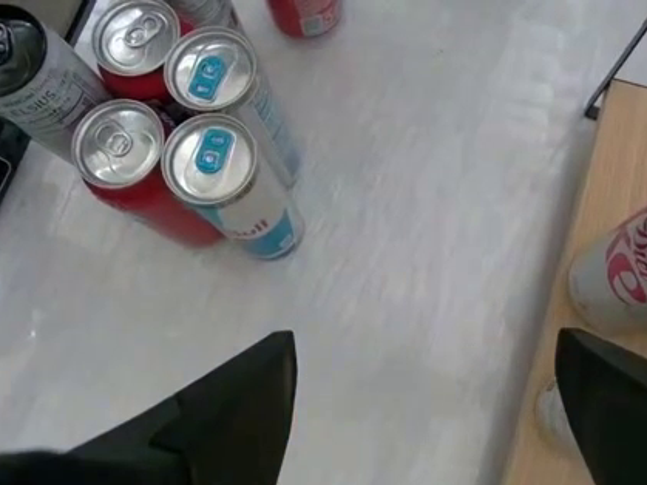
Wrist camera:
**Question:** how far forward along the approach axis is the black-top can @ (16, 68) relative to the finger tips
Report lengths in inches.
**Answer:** 7.2 in

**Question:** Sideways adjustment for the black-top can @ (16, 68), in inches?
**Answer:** 7.8 in left

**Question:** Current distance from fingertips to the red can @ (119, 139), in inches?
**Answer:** 9.9 in

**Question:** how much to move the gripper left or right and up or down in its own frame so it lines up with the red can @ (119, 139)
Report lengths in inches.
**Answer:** 6.2 in left, 1.2 in up

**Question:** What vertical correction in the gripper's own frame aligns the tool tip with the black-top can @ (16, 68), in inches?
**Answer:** 2.6 in up

